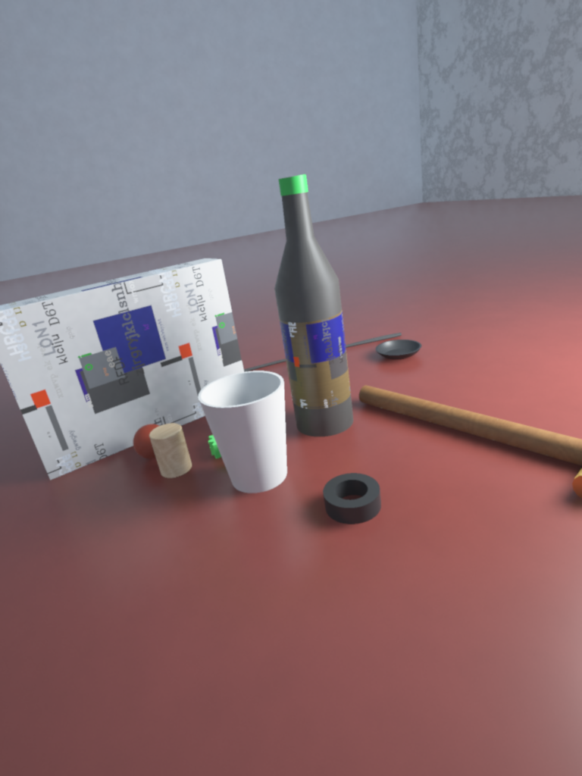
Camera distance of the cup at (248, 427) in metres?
0.450 m

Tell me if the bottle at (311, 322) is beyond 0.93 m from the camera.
no

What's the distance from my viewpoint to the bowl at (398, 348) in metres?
0.813 m

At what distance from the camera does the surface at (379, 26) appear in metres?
3.442 m

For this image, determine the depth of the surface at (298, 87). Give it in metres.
3.383 m

